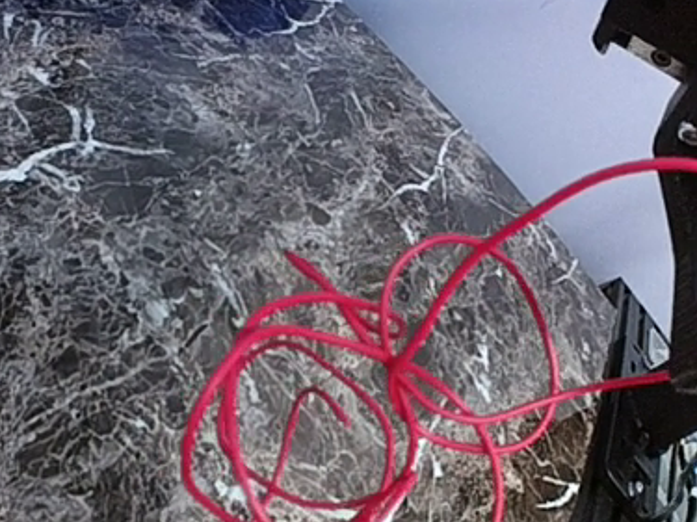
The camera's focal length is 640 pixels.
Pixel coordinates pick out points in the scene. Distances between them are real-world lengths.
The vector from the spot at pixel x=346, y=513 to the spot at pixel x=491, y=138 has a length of 50 cm.
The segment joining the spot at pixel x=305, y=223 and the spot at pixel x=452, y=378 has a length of 12 cm.
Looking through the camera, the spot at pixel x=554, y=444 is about 39 cm away.
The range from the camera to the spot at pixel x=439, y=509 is 29 cm.
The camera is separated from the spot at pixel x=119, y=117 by 30 cm.
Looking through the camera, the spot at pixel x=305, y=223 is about 35 cm away.
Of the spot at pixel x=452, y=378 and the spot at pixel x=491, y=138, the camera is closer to the spot at pixel x=452, y=378.
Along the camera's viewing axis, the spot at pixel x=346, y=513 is 25 cm out.
